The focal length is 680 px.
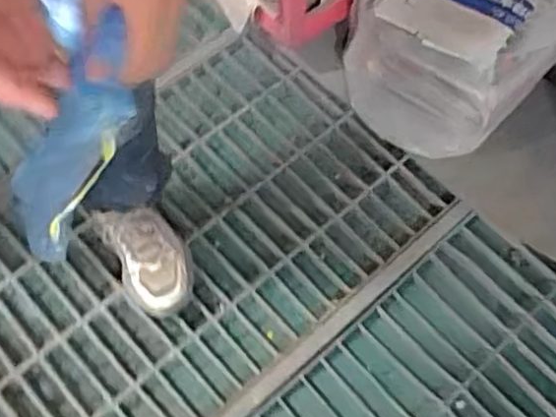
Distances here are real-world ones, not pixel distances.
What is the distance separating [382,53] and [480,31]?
187 millimetres

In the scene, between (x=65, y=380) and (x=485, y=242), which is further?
(x=485, y=242)

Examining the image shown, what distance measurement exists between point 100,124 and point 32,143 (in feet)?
2.529

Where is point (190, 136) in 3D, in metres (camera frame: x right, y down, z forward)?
(-0.157, -0.129, 1.235)

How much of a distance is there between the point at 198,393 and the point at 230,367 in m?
0.063

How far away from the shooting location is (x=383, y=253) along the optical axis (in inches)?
44.63

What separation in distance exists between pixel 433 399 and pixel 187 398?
378 mm

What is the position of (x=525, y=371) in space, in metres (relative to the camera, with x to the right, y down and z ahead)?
(0.390, 0.256, 1.061)

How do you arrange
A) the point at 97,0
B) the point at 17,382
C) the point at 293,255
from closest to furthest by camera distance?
the point at 97,0, the point at 17,382, the point at 293,255

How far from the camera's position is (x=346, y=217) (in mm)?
1167

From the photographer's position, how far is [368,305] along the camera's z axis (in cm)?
109.8

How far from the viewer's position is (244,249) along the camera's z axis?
114.8 centimetres

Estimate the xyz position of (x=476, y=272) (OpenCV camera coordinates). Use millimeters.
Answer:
(330, 107, 1123)

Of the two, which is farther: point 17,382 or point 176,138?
point 176,138

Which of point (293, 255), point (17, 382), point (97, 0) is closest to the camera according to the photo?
point (97, 0)

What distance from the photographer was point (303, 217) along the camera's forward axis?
3.814ft

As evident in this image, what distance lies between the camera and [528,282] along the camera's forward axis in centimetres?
111.2

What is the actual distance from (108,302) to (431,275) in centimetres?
52.4

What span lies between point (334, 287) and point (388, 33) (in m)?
0.412

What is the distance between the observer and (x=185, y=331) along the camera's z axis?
1.078 m

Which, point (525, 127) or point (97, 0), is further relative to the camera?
point (525, 127)

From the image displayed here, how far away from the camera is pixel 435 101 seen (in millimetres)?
1076

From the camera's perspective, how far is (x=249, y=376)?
1049mm
